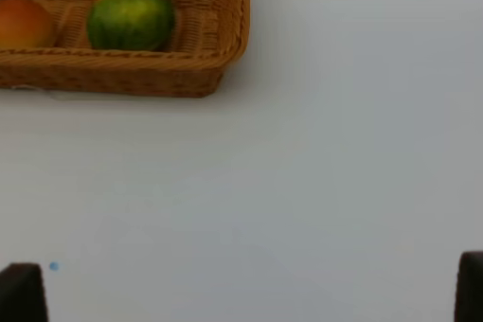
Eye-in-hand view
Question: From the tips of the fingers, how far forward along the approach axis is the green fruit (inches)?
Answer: 16.7 inches.

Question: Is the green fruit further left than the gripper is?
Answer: yes

